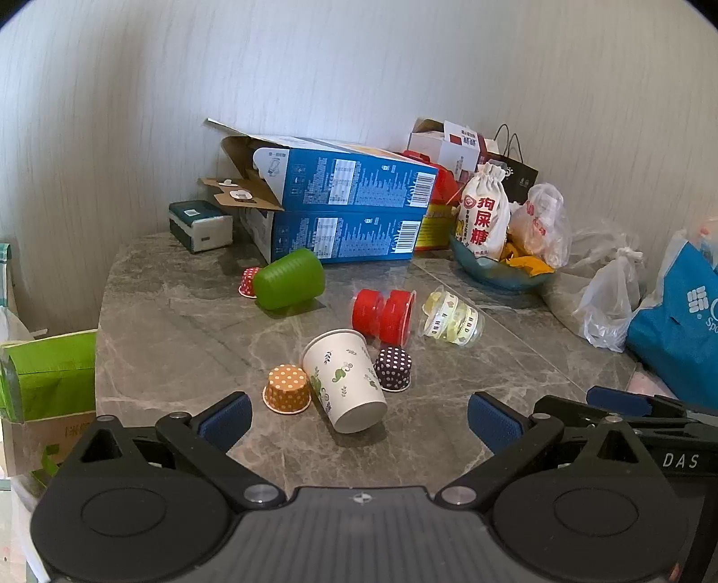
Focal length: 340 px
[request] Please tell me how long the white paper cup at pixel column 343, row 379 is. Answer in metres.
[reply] I make the white paper cup at pixel column 343, row 379 about 0.099 m.
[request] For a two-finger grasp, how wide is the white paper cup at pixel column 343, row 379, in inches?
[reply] I'd put it at 2.3 in.
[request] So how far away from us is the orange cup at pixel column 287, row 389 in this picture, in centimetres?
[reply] Depth: 30.3 cm.
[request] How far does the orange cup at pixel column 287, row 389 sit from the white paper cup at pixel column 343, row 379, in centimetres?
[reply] That's roughly 5.6 cm.
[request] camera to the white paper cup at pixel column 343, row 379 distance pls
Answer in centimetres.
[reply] 29.2 cm, roughly.
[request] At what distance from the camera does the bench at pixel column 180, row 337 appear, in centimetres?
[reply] About 37.1 cm from the camera.
